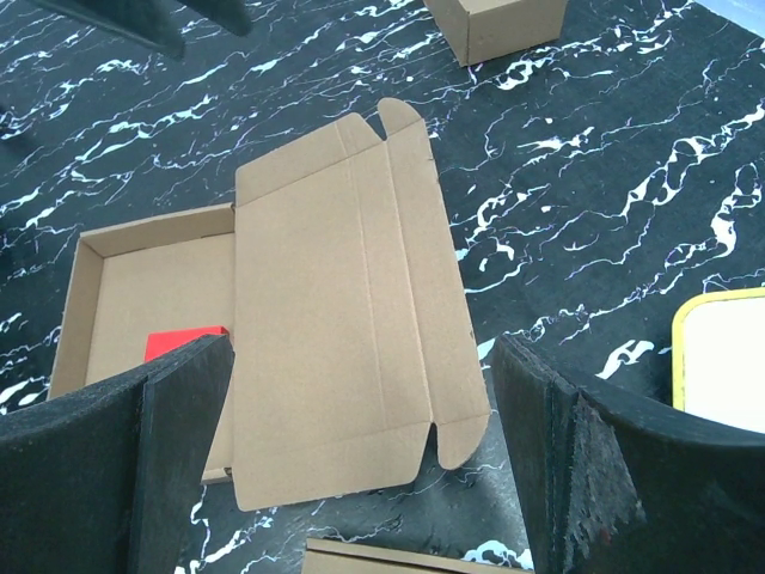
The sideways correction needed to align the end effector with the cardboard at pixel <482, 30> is ten centimetres to the right.
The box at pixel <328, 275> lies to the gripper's left.
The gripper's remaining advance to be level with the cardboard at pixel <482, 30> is thirty-five centimetres.
